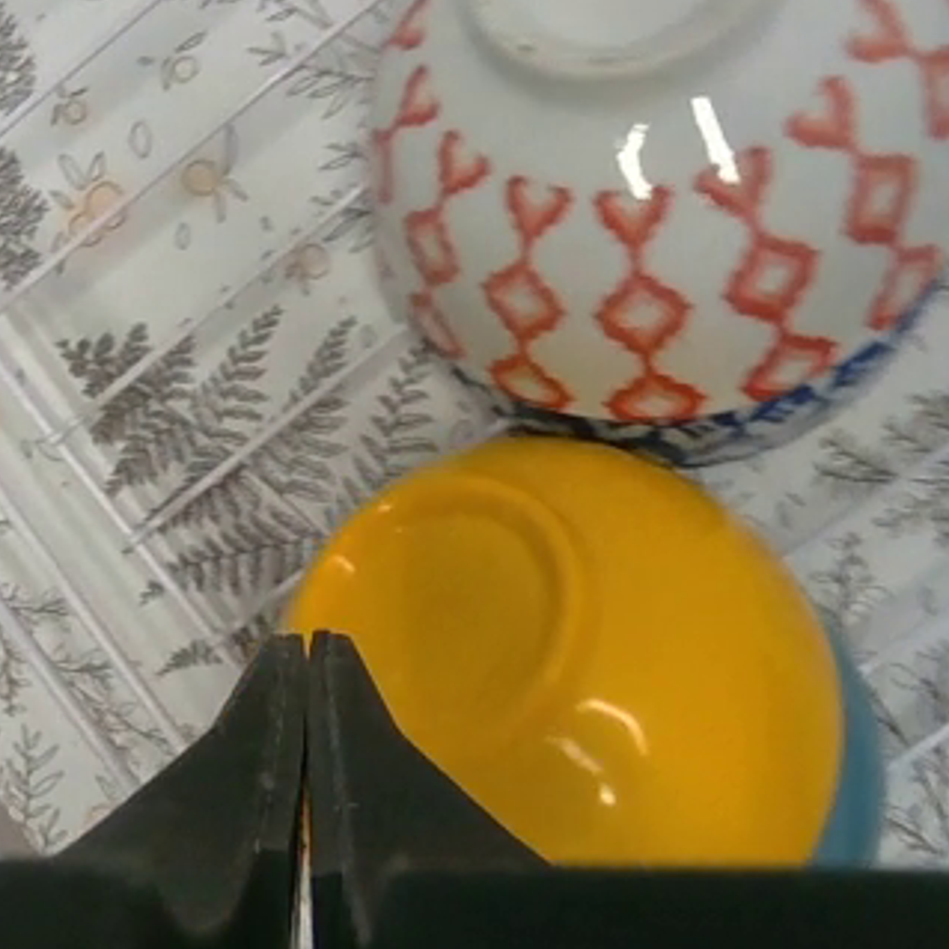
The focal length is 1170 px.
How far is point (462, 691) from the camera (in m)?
0.187
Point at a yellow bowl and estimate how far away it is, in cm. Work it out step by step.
Position in the image: (593, 647)
Edges: (411, 477), (810, 852)
Span in the image = √((810 − 411)² + (852 − 477)²) = 548 px
Physical span ≈ 9.3 cm
Depth = focal length × physical span ÷ span in the image = 1170 × 9.3 ÷ 548 = 19.9 cm
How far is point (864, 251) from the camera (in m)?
0.189
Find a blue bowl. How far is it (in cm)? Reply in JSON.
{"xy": [849, 837], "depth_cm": 21.7}
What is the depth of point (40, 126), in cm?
28.3
